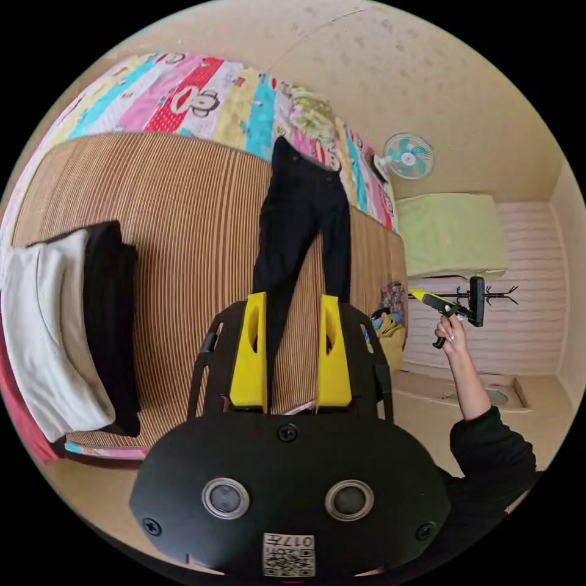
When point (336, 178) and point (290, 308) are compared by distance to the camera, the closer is point (290, 308).
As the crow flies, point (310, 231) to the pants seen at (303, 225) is 0.034 meters.
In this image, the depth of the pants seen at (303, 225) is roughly 0.528 meters.
